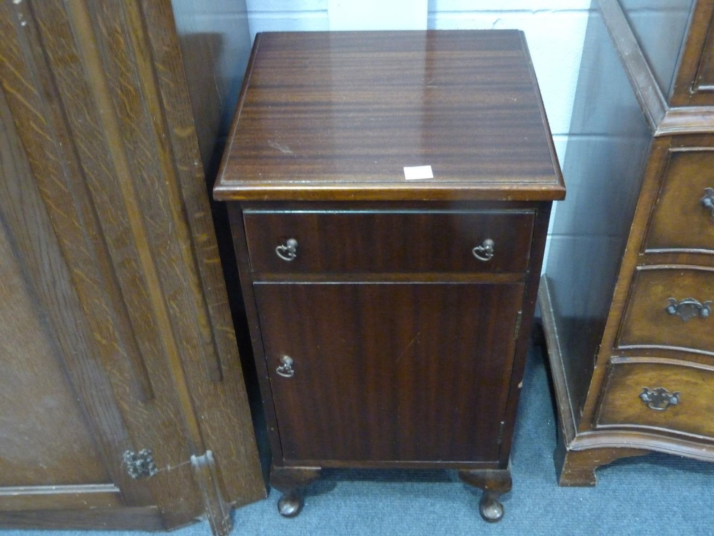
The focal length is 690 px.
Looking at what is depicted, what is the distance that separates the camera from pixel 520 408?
1.44 m

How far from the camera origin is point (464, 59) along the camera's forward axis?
1023 mm

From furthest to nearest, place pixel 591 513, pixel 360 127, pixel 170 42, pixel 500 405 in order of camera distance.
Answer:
pixel 591 513, pixel 500 405, pixel 360 127, pixel 170 42

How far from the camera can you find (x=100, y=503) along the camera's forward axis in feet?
3.86

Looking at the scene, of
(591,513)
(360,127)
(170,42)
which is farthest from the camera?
(591,513)

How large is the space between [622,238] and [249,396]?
2.47 feet

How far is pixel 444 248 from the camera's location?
2.81 feet

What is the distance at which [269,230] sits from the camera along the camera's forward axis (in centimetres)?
85

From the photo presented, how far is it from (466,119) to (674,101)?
0.80 feet

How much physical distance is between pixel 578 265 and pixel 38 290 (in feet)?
2.86

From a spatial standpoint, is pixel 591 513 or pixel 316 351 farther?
pixel 591 513

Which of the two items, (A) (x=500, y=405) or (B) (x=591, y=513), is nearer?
(A) (x=500, y=405)

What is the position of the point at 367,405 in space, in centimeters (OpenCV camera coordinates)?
(2, 21, 107)

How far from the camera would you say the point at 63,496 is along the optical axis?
1.16 m

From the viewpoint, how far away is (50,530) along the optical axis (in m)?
1.25

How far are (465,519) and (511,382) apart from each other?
14.8 inches

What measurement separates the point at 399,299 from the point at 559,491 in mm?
622

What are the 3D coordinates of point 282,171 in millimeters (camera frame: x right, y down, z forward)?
(-88, -115, 823)

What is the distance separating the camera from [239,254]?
0.87 m

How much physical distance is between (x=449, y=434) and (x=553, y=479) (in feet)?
1.09

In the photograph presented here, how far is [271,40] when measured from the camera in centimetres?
110

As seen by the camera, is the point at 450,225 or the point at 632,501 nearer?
the point at 450,225

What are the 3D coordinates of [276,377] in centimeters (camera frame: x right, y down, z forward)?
(-12, 16, 102)
